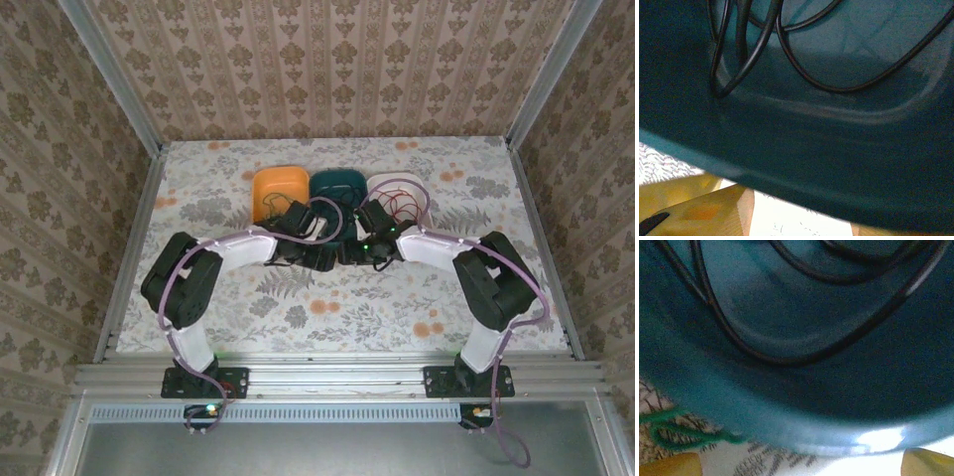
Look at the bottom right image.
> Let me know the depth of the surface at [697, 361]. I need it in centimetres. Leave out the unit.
3.2
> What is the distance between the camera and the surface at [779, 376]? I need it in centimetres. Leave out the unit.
7.9
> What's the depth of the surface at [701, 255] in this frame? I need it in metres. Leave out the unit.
0.088
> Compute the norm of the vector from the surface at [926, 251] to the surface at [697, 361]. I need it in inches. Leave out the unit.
4.5
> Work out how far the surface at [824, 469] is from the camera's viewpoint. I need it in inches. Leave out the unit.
4.4
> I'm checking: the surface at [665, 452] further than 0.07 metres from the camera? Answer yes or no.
Yes.
